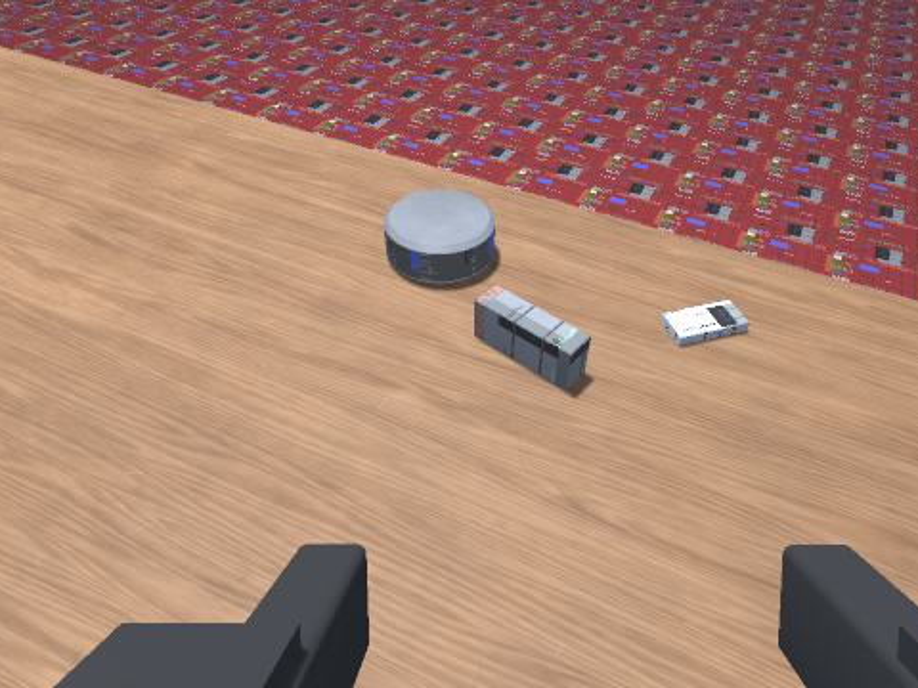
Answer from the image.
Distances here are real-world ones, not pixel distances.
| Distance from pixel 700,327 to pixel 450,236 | 191 millimeters |
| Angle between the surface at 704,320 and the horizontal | 1 degree |
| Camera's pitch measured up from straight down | 46 degrees |
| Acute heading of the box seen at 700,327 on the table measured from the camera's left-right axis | 16 degrees |
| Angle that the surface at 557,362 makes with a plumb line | 0 degrees |
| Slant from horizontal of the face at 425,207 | 0 degrees |
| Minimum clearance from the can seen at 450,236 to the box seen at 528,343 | 47 millimeters |
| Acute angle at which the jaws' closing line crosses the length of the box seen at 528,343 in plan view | 39 degrees |
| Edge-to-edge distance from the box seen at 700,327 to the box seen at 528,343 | 73 millimeters |
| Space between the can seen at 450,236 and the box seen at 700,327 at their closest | 137 millimeters |
